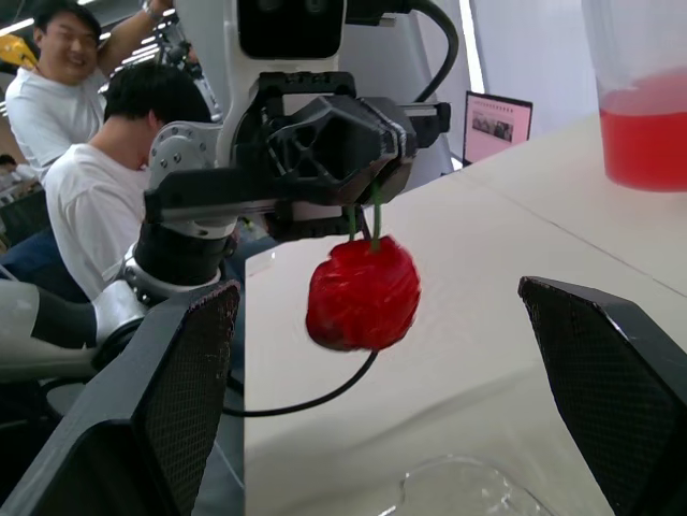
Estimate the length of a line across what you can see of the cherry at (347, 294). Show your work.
Physical span ≈ 3.7 cm
Opposite edges: (305, 320), (411, 257)
Span in pixels = √((411 − 305)² + (320 − 257)²) = 123 px
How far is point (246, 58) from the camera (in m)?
0.17
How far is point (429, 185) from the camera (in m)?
0.72
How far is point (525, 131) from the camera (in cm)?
91.6
